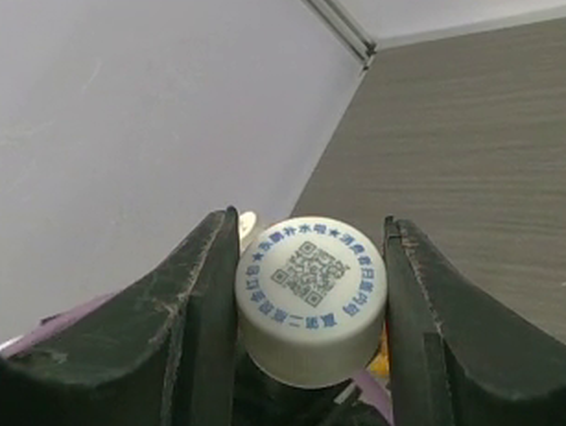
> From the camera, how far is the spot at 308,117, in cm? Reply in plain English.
The spot at 308,117 is at a depth of 106.0 cm.
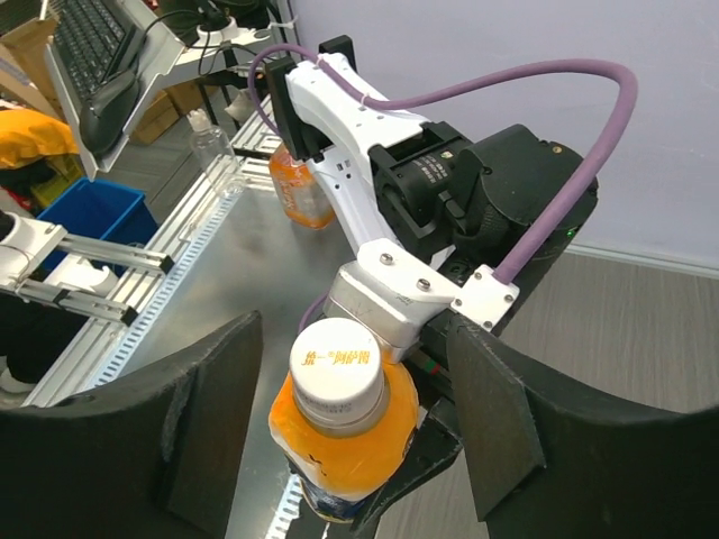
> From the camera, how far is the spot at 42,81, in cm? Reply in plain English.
The spot at 42,81 is at a depth of 237.4 cm.
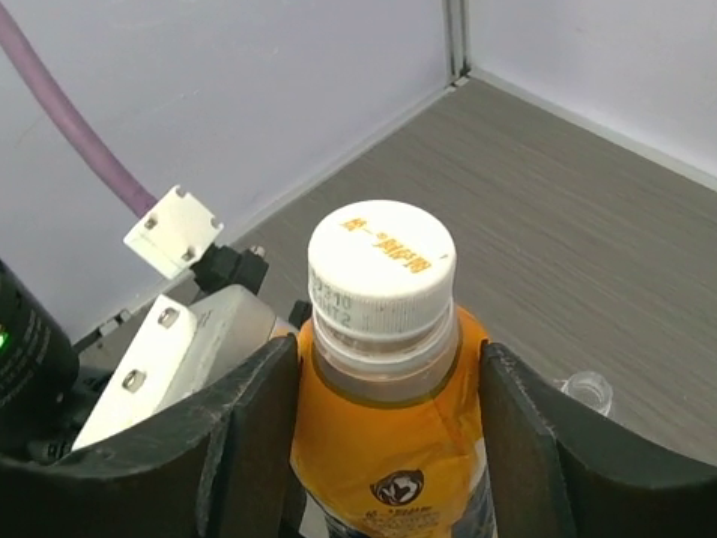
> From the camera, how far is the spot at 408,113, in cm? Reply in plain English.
The spot at 408,113 is at a depth of 89.3 cm.
